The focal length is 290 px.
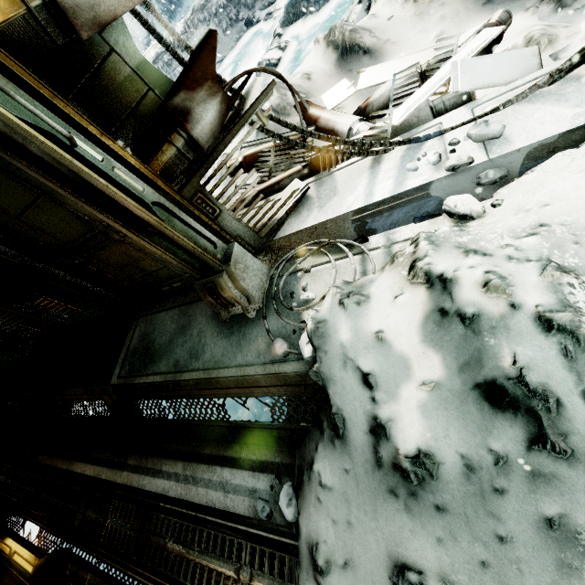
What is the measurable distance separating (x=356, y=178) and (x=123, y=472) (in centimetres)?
371

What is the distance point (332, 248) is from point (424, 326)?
3.21ft

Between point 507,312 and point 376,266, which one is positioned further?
point 376,266

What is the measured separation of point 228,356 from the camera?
2314 mm

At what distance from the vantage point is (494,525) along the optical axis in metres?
1.22

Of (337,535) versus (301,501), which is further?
(301,501)

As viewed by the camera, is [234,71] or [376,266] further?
[234,71]

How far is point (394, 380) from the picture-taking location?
4.83ft

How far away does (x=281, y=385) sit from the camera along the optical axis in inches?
78.4

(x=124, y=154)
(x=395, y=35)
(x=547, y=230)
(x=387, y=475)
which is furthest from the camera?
(x=395, y=35)

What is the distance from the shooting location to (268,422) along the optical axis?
2.21 meters

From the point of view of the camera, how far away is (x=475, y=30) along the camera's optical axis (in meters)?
2.40

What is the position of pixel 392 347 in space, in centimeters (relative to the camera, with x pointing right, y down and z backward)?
(52, 28, -151)

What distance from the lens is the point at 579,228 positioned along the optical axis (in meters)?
1.29

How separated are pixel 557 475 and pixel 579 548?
0.82 feet

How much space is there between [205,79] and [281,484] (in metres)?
2.75

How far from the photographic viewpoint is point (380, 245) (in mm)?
1957

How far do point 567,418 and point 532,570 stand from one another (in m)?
0.63

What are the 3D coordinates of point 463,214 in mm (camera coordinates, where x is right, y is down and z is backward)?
(974, -444, -1663)

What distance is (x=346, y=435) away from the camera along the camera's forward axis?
1.62 meters

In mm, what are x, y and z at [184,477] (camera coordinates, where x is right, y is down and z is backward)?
(-965, 1649, -2605)

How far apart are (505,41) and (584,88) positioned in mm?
1366

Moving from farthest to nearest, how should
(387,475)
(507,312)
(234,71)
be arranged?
(234,71), (387,475), (507,312)
